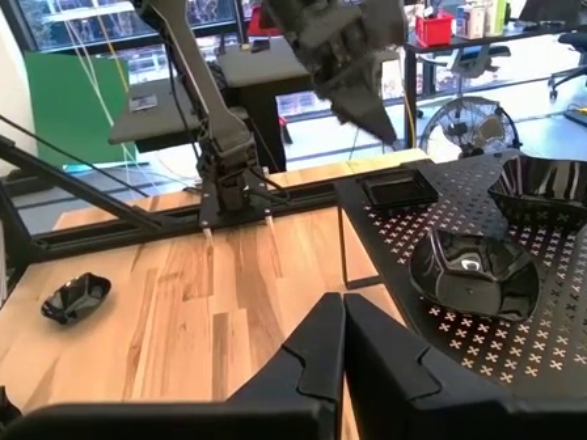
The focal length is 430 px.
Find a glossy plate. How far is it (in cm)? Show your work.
Pixel: (472, 270)
Edges: (411, 265), (539, 285)
Size in the image = √((539 - 411)² + (285 - 265)²) = 130 px
Real size ≈ 8.6 cm
Distance from the camera = focal length · real size / size in the image = 430 · 8.6 / 130 = 28.4 cm
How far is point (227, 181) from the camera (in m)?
0.714
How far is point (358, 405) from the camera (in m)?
0.086
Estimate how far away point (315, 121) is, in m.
3.589
